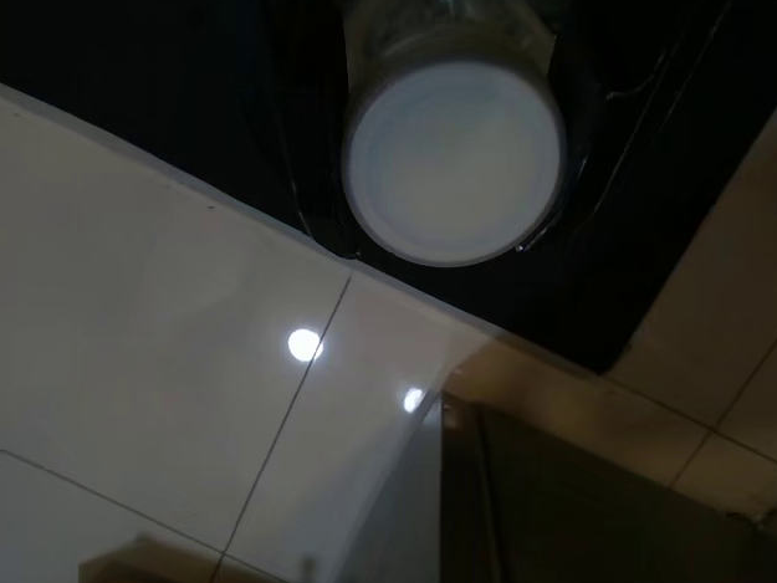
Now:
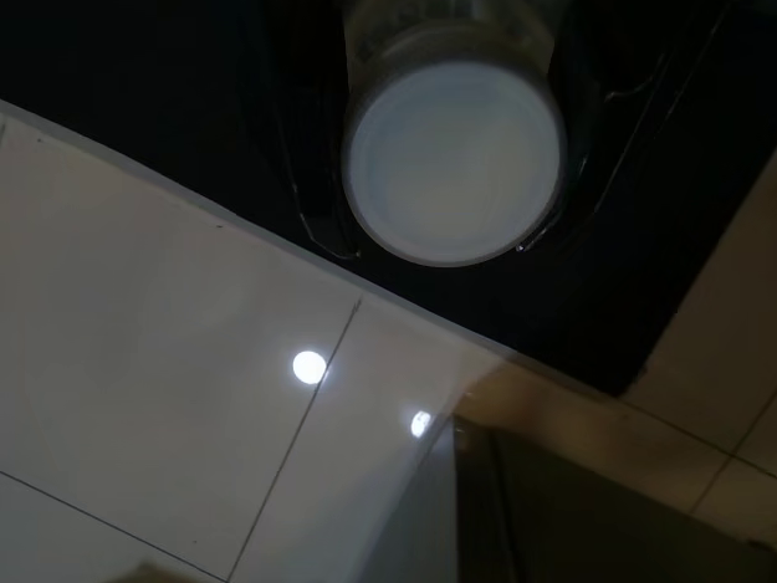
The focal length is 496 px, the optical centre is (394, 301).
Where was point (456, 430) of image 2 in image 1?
[444, 407]
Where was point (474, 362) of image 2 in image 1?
[463, 340]
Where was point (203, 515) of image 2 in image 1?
[199, 489]
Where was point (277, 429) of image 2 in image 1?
[271, 406]
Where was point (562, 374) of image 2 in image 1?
[549, 352]
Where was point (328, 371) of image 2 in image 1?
[320, 348]
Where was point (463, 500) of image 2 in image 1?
[448, 472]
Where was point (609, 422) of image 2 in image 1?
[594, 398]
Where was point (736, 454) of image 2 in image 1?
[717, 429]
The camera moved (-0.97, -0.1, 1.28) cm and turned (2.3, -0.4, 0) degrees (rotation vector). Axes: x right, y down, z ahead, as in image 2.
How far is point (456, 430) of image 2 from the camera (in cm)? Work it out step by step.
In image 1: (444, 407)
Lens distortion: small
Without the rotation = (444, 407) rotated by (-2.3, 0.4, 0) degrees = (448, 428)
Shift in x = 448 − 456 = -8 px, too small to triangulate
Depth by eye ≈ 70.7 cm
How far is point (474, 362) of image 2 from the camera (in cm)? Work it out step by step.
In image 1: (463, 340)
Lens distortion: small
Without the rotation = (463, 340) rotated by (-2.3, 0.4, 0) degrees = (467, 360)
Shift in x = 467 − 474 = -7 px, too small to triangulate
Depth by eye ≈ 79.4 cm
